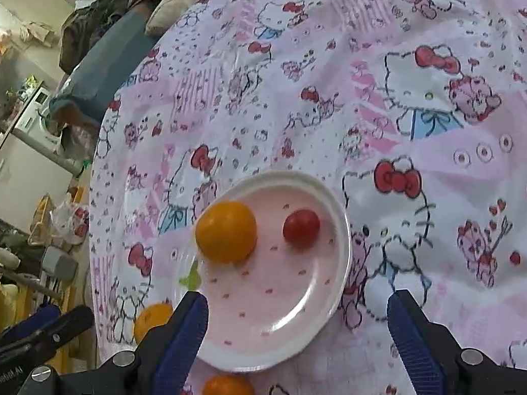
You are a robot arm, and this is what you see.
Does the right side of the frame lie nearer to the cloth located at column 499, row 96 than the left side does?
yes
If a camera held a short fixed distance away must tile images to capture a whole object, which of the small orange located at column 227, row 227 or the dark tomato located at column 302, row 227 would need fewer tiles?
the dark tomato
